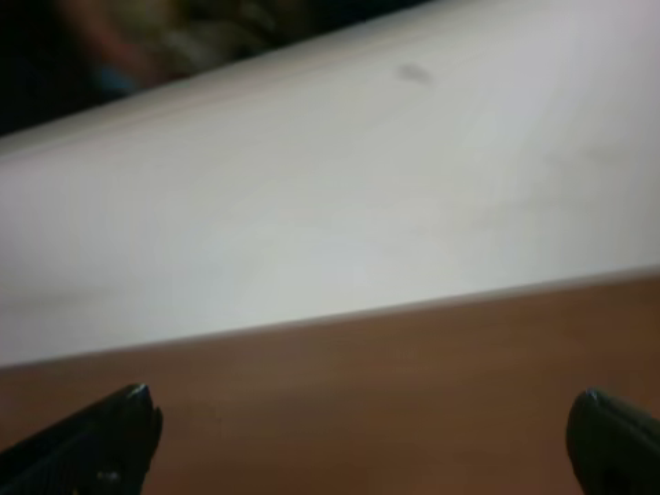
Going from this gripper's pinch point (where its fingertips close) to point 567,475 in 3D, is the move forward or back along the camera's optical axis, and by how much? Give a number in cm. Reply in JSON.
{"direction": "forward", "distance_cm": 30.6}

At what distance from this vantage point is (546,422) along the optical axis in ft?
1.478

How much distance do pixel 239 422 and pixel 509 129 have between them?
0.508 metres

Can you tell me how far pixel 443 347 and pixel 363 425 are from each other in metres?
0.151

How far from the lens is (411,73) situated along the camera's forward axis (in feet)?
1.701

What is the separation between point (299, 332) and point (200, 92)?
1.255 ft

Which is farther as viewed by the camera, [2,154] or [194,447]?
[2,154]

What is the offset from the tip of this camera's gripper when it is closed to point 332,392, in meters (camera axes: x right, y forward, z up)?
(-0.003, 0.495, -0.157)

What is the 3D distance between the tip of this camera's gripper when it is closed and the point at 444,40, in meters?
0.496

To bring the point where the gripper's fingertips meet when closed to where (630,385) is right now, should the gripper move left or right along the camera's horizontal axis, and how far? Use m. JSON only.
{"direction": "right", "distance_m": 0.315}

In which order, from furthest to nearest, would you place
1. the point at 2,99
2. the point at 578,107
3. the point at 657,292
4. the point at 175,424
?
the point at 2,99, the point at 175,424, the point at 657,292, the point at 578,107

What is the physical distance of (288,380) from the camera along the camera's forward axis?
63.9cm

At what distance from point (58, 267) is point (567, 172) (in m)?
0.810

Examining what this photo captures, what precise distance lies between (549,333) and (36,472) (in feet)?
1.937

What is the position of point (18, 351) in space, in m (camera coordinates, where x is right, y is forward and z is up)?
(-0.617, 0.926, -0.207)

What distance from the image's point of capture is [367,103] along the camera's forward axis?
54.7 cm

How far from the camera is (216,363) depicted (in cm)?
72.5

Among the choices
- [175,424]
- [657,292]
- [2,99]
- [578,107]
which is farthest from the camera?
[2,99]

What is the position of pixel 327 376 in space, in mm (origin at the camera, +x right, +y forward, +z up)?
(-2, 618, -177)

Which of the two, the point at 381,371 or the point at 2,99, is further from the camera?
the point at 2,99

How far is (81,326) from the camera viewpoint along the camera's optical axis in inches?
33.64

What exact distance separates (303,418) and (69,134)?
50.8cm

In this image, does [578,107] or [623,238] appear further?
[623,238]

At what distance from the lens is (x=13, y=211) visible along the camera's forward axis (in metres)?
0.742

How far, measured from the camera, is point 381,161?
0.583m

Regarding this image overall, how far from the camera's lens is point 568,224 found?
57.8cm

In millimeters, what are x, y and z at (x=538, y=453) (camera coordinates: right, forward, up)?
(207, 427, -204)
